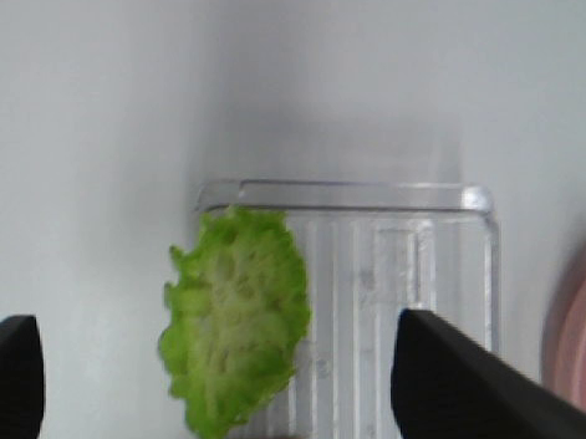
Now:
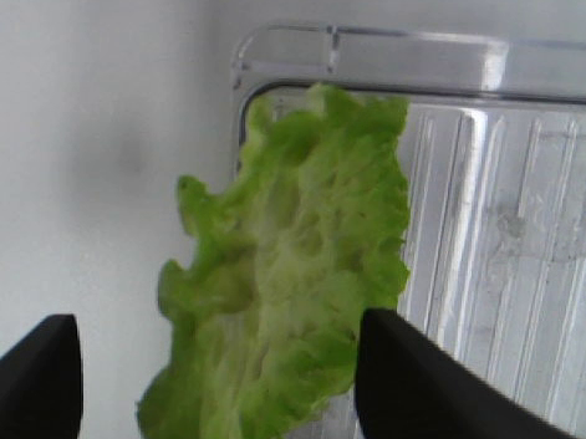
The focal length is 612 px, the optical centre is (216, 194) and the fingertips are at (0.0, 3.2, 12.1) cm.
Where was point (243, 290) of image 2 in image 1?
[207, 306]
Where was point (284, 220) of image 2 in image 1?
[228, 276]
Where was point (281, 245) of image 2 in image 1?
[228, 290]
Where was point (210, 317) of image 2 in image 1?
[191, 316]
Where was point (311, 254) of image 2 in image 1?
[248, 298]
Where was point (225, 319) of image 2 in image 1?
[199, 319]
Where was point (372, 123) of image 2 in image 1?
[268, 223]
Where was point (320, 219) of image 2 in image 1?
[250, 278]
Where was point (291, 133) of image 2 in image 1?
[223, 227]
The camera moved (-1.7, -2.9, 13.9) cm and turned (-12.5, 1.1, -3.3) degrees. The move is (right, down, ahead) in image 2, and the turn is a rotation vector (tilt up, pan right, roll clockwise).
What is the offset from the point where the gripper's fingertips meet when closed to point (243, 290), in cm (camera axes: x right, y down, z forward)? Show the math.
In image 1: (207, 306)
Lens distortion: small
Corrected for the turn = (207, 306) rotated by (12.5, -1.1, 3.3) degrees = (193, 170)
Shift in y = 170 - 290 = -120 px
Pixels from centre = 170 - 194 = -24 px
Depth = (focal length × move down - pixels from centre × move ahead) / shift = (612 × (-2.9) - (-24) × 13.9) / (-120) = (-1774.8 - (-333.6)) / (-120) = -1441.2 / (-120) = 12.0 cm
Right of the camera = (x - centre x) × depth / focal length = (243 - 216) × 12.0 / 612 = 0.5 cm
Down from the camera = (y - centre y) × depth / focal length = (290 - 194) × 12.0 / 612 = 1.9 cm
Offset = (right, down, depth) - fingertips = (0.5, 1.9, 12.0) - (0.0, 3.2, 12.1) = (0.5, -1.3, -0.1) cm
Between the fingers? maybe
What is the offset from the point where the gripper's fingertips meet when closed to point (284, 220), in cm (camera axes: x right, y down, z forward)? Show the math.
In image 1: (228, 276)
Lens distortion: small
Corrected for the turn = (228, 276) rotated by (12.5, -1.1, 3.3) degrees = (215, 142)
Shift in y = 142 - 220 = -78 px
Pixels from centre = 142 - 194 = -52 px
Depth = (focal length × move down - pixels from centre × move ahead) / shift = (612 × (-2.9) - (-52) × 13.9) / (-78) = (-1774.8 - (-722.8)) / (-78) = -1052 / (-78) = 13.5 cm
Right of the camera = (x - centre x) × depth / focal length = (284 - 216) × 13.5 / 612 = 1.5 cm
Down from the camera = (y - centre y) × depth / focal length = (220 - 194) × 13.5 / 612 = 0.6 cm
Offset = (right, down, depth) - fingertips = (1.5, 0.6, 13.5) - (0.0, 3.2, 12.1) = (1.5, -2.6, 1.4) cm
Between the fingers? no
